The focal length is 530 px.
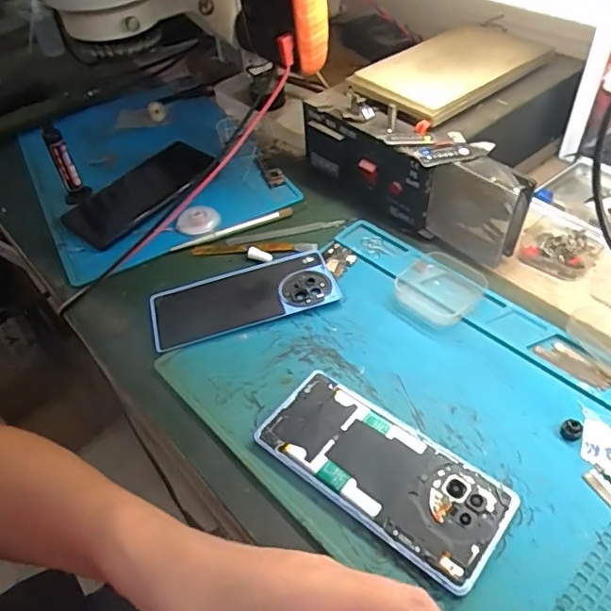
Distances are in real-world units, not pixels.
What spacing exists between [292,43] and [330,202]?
0.534 feet

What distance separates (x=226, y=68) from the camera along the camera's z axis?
2.454 ft

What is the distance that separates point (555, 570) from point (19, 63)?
0.97 m

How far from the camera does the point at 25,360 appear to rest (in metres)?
1.23

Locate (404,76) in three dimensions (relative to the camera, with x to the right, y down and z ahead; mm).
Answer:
(98, -229, 532)

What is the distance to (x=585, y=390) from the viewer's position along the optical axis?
383 millimetres

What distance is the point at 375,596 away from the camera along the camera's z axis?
222 millimetres

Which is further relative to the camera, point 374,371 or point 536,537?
point 374,371

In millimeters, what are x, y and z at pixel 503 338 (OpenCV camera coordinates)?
(156, 26, 420)

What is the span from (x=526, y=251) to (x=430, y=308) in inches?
4.58

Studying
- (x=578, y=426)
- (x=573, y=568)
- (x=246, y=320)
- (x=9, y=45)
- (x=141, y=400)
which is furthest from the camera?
(x=9, y=45)

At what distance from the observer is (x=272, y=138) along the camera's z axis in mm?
639

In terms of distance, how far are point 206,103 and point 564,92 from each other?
1.448 feet

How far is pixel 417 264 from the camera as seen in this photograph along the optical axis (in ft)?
1.53

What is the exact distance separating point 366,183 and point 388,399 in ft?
0.73

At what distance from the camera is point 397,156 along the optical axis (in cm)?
47.0

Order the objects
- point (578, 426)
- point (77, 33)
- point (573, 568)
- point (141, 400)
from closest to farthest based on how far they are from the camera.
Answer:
point (573, 568) < point (578, 426) < point (141, 400) < point (77, 33)

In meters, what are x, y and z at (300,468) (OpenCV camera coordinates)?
(-0.003, 0.108, 0.352)

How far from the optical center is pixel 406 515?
0.33m

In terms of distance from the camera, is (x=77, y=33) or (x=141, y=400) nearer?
(x=141, y=400)

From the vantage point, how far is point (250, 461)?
36.3cm

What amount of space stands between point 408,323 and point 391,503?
153 mm

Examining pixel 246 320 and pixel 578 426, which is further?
pixel 246 320
